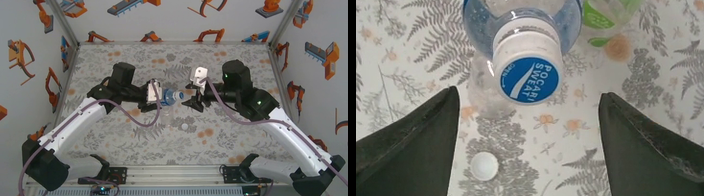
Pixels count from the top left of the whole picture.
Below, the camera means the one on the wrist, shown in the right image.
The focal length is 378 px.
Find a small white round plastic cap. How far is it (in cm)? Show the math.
Location: (485, 162)
Edge pixels: (470, 166), (498, 166)
Size in the image = 498 − 470 = 28 px
Real size ≈ 3.1 cm
Depth = focal length × real size / size in the image = 378 × 3.1 / 28 = 41.9 cm
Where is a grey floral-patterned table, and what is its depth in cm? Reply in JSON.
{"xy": [684, 82], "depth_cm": 52.4}
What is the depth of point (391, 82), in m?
0.440
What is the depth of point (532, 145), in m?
0.451
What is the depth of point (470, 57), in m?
0.470
